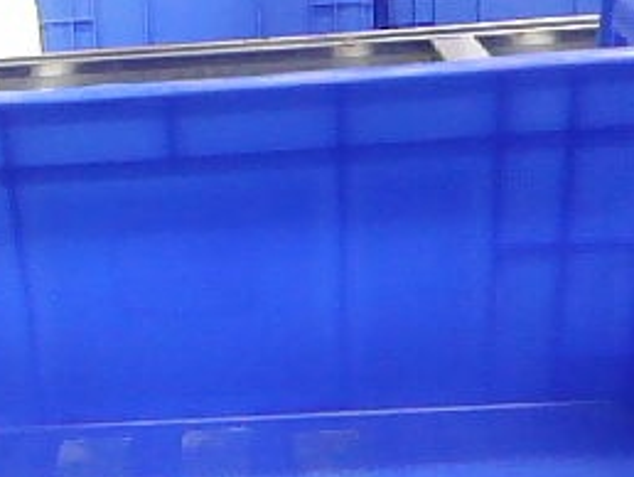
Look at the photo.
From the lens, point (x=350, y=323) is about 53.7 centimetres away.
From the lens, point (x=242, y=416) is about 55.0 centimetres away.
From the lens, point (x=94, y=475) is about 51.4 centimetres away.
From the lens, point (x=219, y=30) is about 153.4 centimetres away.
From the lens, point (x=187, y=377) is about 54.0 centimetres away.
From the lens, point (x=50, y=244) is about 51.0 centimetres away.
